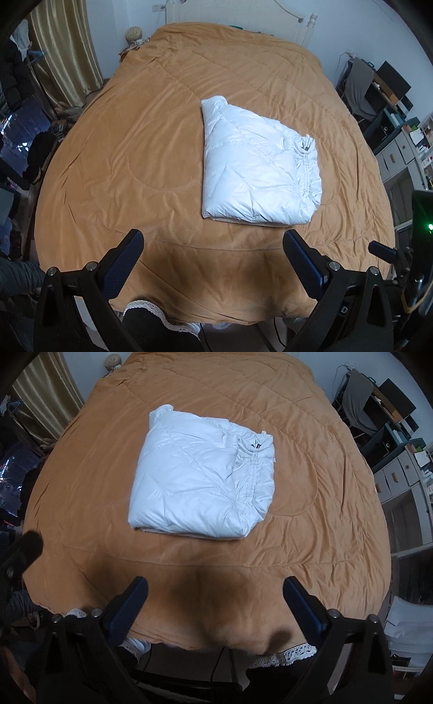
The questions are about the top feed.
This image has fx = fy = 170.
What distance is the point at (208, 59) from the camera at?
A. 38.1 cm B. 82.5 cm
B.
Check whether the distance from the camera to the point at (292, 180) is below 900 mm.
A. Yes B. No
A.
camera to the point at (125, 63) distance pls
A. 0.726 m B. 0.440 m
A.
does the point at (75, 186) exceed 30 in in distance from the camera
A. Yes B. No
B.
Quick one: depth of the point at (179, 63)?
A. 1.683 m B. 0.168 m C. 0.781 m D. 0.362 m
C.
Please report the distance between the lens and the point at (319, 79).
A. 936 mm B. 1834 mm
A.
